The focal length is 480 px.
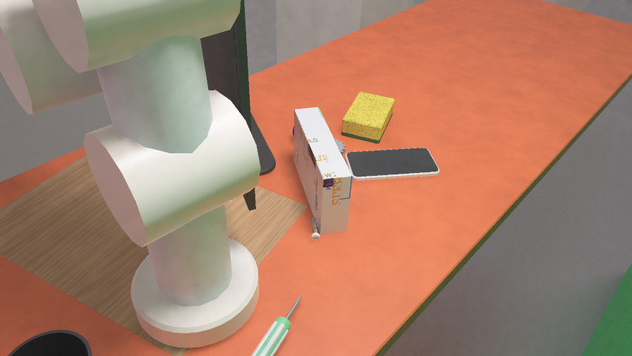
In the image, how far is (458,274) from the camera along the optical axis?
1595 mm

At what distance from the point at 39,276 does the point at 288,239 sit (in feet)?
0.990

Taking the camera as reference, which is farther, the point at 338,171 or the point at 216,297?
the point at 338,171

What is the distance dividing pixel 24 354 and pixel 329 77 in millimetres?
736

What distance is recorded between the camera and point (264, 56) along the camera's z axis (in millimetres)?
2810

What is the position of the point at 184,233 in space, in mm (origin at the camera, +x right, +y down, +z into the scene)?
(-120, 51, 439)

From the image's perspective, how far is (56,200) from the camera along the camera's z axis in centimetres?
67.5

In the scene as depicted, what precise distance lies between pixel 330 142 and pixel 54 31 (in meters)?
0.371

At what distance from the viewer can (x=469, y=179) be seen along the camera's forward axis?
747 mm

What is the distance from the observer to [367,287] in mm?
579

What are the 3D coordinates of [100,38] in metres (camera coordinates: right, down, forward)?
(-0.134, -0.087, 0.299)

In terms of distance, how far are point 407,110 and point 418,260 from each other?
371 millimetres

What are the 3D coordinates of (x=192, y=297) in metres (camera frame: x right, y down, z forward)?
(-0.128, 0.124, 0.498)

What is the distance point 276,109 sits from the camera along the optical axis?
2.915 ft

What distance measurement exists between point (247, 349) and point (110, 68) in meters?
0.316

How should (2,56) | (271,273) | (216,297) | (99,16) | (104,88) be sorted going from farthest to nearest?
(271,273) → (216,297) → (2,56) → (104,88) → (99,16)

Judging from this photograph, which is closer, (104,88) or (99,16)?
(99,16)

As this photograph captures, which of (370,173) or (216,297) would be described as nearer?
(216,297)

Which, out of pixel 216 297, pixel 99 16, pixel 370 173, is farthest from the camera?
pixel 370 173

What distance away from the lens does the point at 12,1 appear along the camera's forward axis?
358mm

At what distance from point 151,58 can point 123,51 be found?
0.021 m

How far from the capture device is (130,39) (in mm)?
314

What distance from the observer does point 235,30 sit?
40.7 centimetres
